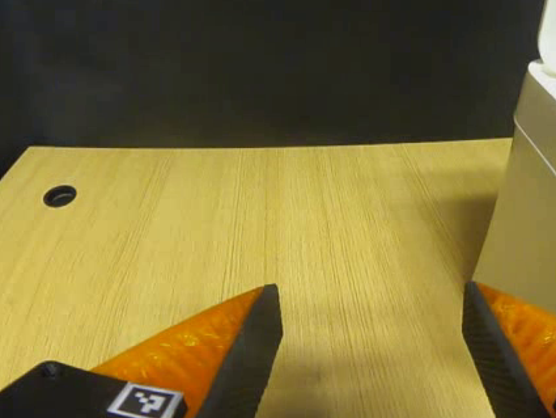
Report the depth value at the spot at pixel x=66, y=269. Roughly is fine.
approx. 0.49 meters
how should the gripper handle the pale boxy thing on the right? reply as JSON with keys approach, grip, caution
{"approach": "move in slowly from the side, since it's only partly in view", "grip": "don't try to grasp it until the whole shape is visible", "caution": "avoid knocking it with the right finger"}
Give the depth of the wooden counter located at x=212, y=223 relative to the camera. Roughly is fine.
approx. 0.56 meters
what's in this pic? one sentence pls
A wrist or gripper camera view of a light wood-grain tabletop against a dark backdrop, with orange and black gripper fingers at the bottom, a pale boxy object on the right and a round black-rimmed hole at the left.
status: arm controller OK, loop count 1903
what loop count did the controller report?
The controller reported a loop count of 1903.
